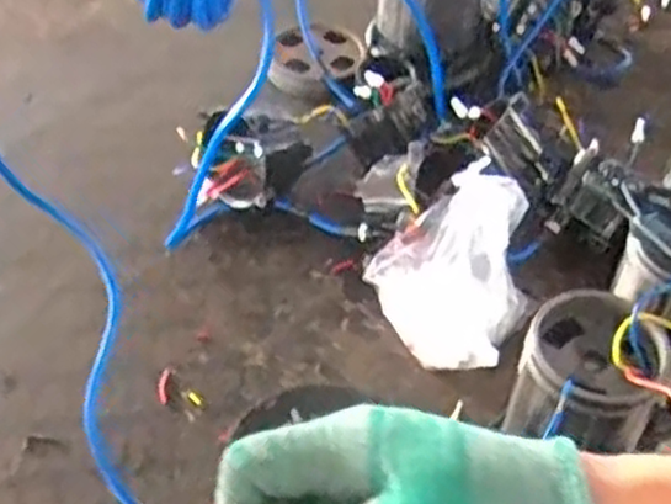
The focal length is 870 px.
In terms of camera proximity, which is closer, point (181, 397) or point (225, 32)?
point (181, 397)

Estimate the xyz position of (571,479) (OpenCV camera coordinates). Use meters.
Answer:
(0.078, 0.075, 0.282)

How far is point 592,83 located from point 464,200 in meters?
0.396

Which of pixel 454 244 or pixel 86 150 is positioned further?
pixel 86 150

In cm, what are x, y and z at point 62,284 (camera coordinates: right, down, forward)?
(-24.9, 2.9, 80.9)

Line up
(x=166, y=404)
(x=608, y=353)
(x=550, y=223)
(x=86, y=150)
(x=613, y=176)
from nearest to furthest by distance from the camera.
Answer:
(x=608, y=353) → (x=613, y=176) → (x=166, y=404) → (x=550, y=223) → (x=86, y=150)

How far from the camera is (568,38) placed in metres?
1.023

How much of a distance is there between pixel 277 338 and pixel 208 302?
0.088 metres

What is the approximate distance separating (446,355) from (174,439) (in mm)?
231

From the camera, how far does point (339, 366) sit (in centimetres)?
74.7

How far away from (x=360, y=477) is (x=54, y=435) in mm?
462

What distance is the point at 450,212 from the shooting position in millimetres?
745

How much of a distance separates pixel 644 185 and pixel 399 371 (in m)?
0.260

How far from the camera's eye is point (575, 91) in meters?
1.025

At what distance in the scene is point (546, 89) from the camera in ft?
3.372

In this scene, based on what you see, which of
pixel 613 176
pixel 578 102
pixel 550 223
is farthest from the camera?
pixel 578 102

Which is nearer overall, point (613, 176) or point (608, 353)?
point (608, 353)

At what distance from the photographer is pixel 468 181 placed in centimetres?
72.9

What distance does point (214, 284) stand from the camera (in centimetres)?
81.6

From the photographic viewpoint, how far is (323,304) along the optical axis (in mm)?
784

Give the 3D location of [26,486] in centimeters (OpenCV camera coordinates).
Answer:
(-23.2, 17.6, 66.5)

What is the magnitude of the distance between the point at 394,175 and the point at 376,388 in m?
0.188

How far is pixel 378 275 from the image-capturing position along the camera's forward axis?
2.578 feet
